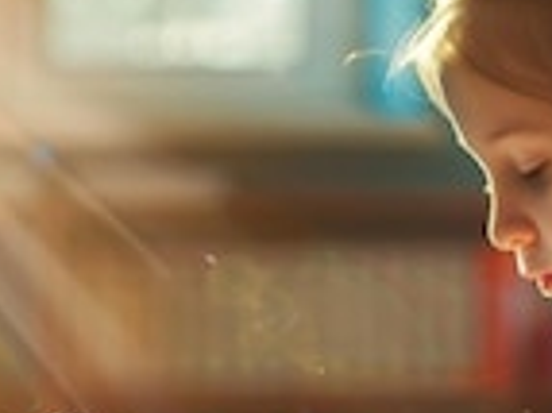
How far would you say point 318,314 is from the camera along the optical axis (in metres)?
4.52

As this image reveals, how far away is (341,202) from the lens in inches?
178

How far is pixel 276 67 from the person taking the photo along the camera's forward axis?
495 cm

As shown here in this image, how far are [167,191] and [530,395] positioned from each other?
634 mm

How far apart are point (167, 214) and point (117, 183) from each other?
133 mm

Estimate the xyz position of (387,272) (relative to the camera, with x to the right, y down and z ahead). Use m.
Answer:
(0.16, 0.10, 4.51)

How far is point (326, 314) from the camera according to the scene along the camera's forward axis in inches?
178

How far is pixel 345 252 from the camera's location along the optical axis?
452 cm

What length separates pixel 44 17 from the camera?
4.96 m

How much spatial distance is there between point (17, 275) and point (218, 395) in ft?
1.17

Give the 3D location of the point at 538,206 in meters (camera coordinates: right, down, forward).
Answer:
(0.13, 0.00, 1.54)

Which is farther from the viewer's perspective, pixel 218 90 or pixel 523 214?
pixel 218 90

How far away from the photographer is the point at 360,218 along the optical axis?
4.63 metres

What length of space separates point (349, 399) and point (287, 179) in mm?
451

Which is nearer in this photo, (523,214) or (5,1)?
(523,214)

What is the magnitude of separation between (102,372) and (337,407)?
13.7 inches

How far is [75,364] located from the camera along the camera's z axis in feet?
14.9

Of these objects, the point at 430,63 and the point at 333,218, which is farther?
the point at 333,218

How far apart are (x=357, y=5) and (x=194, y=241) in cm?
51

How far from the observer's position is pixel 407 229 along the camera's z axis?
15.3 feet

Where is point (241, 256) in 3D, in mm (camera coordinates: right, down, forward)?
(-51, 74, 4558)
